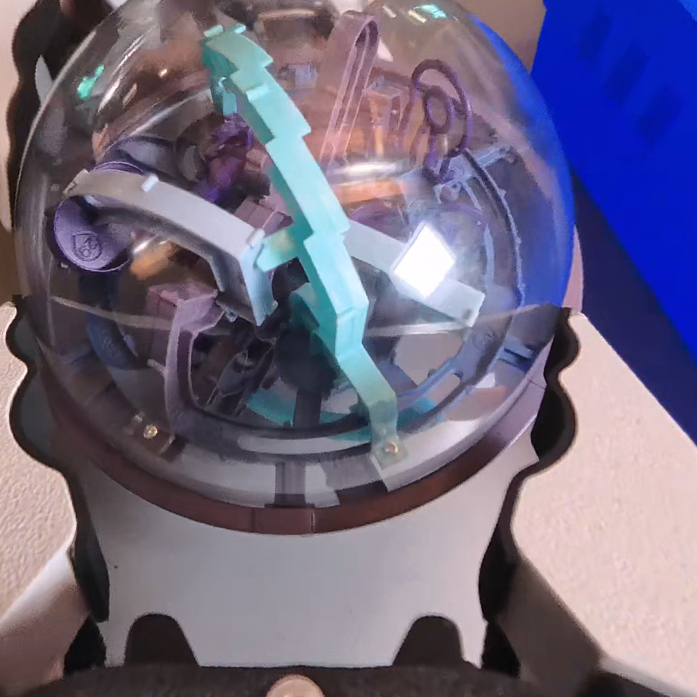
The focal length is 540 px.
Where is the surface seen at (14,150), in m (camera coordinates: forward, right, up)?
(0.169, -0.113, 0.067)

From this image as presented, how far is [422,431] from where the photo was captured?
0.383 feet

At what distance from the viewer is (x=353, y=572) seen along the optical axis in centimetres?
20.8

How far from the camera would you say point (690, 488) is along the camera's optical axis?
83mm

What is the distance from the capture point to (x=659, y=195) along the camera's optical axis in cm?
22.4

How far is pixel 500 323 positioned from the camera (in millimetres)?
119

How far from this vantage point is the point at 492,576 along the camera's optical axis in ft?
0.27

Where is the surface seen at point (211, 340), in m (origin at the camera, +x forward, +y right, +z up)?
(0.109, -0.029, 0.002)

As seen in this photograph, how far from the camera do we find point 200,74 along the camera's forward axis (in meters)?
0.11

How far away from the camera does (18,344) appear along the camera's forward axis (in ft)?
0.33

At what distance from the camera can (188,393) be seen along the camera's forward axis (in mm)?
112
